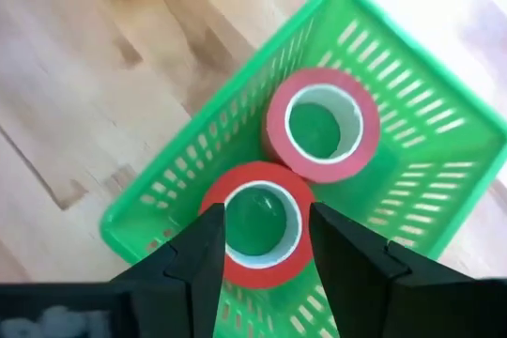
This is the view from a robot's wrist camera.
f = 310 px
The along-axis distance from the fingertips to the green basket @ (412, 195) works out to five centimetres.
From the hand's current position, the green basket @ (412, 195) is to the right.
